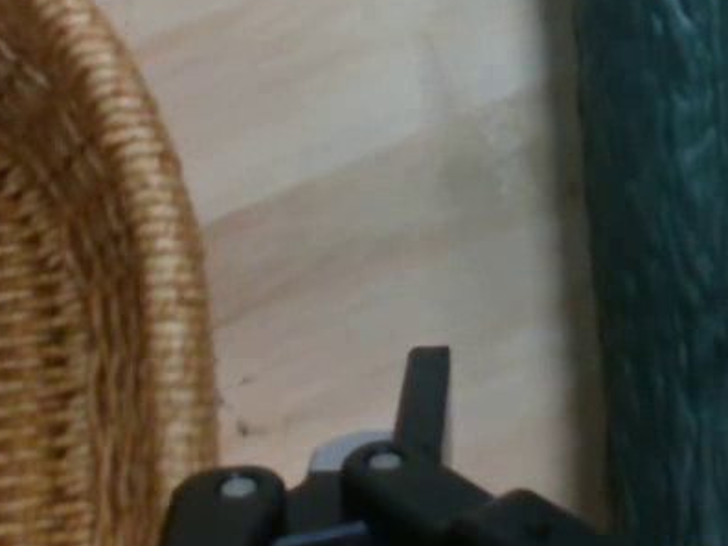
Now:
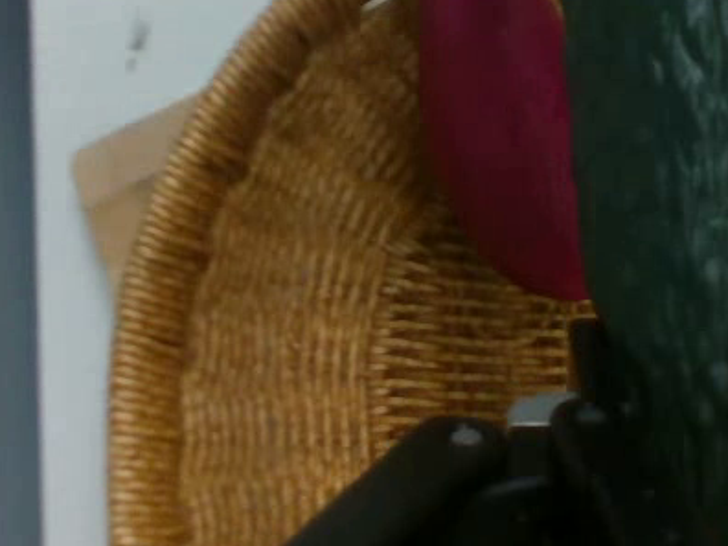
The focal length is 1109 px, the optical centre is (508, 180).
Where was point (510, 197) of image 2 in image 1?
out of view
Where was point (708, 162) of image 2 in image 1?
out of view
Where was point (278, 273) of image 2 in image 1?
out of view
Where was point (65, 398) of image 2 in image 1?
out of view
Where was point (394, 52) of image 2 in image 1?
out of view
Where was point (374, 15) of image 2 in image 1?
out of view
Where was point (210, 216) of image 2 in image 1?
out of view
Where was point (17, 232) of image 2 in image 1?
out of view
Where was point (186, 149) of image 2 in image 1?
out of view
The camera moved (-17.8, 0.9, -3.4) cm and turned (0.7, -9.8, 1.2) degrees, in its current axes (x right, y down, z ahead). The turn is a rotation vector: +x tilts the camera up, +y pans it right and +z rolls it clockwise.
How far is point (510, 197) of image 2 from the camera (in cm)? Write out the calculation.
Match in image 1: out of view, so can't triangulate
Depth ≈ 26.3 cm
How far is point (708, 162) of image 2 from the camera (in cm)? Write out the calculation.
Match in image 1: out of view, so can't triangulate
Depth ≈ 14.9 cm
